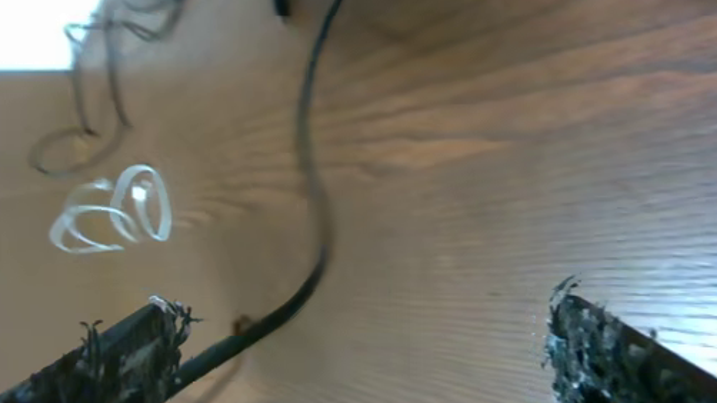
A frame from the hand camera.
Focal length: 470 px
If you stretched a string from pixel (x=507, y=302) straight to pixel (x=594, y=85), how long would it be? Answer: 113mm.
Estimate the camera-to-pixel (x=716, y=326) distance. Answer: 175mm.
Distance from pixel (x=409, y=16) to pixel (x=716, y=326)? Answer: 195mm.
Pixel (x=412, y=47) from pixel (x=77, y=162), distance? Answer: 827mm.
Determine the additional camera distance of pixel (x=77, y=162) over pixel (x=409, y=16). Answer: 610mm.
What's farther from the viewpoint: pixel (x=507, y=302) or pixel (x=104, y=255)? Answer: Pixel (x=104, y=255).
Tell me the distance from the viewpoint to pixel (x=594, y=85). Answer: 188mm.
